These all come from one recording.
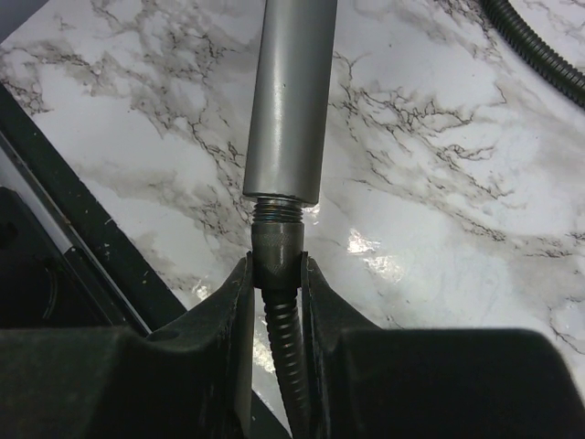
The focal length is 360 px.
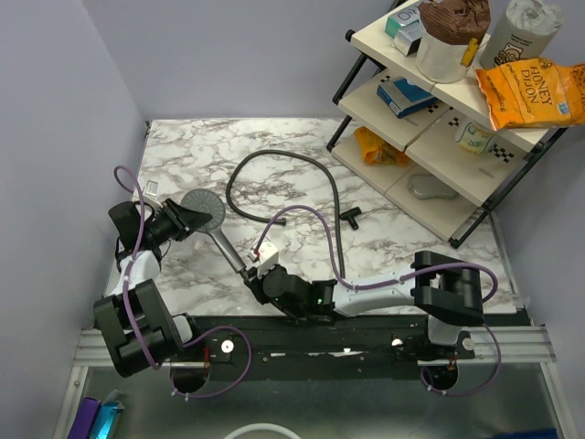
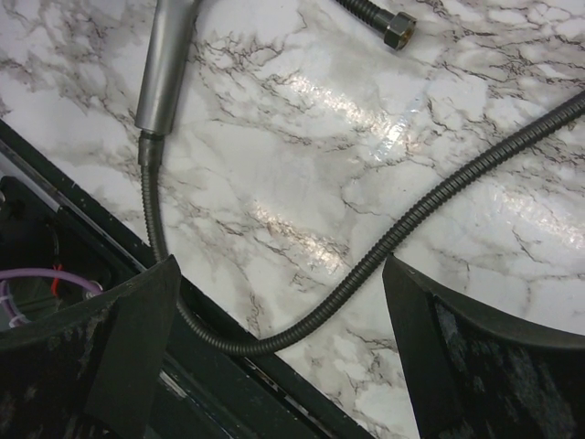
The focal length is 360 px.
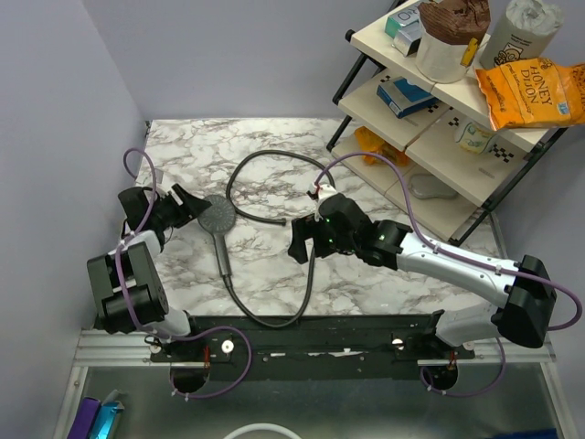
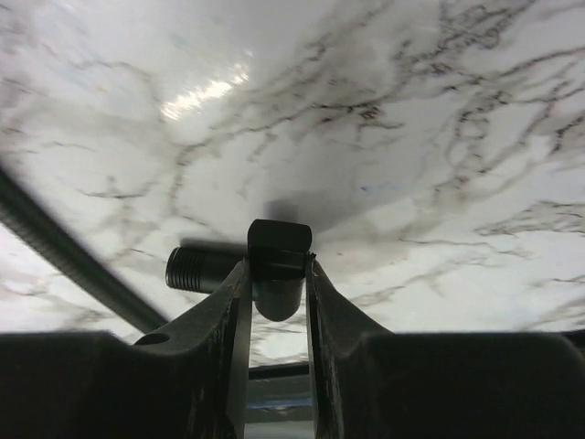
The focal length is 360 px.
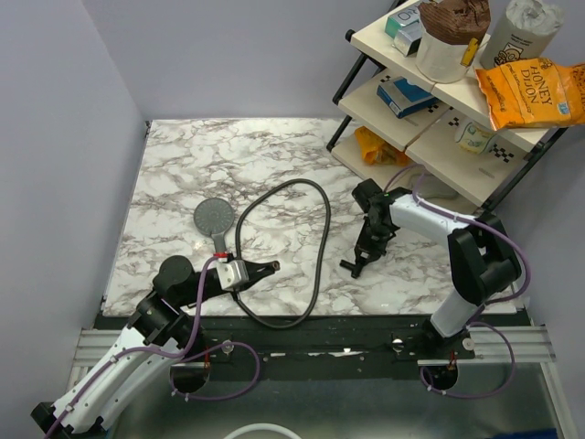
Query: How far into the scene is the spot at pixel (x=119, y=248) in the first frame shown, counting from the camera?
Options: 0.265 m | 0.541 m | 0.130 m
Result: 0.265 m
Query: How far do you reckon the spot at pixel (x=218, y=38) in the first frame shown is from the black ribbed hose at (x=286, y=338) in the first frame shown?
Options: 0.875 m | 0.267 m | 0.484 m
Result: 0.267 m
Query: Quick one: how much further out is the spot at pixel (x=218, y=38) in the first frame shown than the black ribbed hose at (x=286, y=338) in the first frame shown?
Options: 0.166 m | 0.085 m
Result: 0.166 m
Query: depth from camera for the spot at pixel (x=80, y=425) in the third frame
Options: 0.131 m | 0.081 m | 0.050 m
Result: 0.081 m
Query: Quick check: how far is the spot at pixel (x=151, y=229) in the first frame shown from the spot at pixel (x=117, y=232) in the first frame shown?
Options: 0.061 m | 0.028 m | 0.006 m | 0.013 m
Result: 0.028 m
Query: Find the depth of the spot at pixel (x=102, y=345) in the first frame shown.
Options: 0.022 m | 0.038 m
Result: 0.038 m
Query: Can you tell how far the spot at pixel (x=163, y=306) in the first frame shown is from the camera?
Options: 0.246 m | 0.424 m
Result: 0.246 m
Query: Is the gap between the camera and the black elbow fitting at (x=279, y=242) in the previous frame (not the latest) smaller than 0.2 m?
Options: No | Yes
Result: Yes
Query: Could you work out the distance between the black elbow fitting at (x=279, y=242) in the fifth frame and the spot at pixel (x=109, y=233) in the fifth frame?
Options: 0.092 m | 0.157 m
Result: 0.092 m
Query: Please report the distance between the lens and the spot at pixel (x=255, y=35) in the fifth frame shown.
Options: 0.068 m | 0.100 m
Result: 0.100 m
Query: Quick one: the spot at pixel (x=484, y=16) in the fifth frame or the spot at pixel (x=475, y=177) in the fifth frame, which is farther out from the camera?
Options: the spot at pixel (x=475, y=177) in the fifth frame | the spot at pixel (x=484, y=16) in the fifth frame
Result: the spot at pixel (x=475, y=177) in the fifth frame
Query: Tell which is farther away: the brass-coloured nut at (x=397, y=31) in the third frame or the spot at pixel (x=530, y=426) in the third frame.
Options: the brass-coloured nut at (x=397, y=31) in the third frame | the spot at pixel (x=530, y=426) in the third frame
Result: the brass-coloured nut at (x=397, y=31) in the third frame
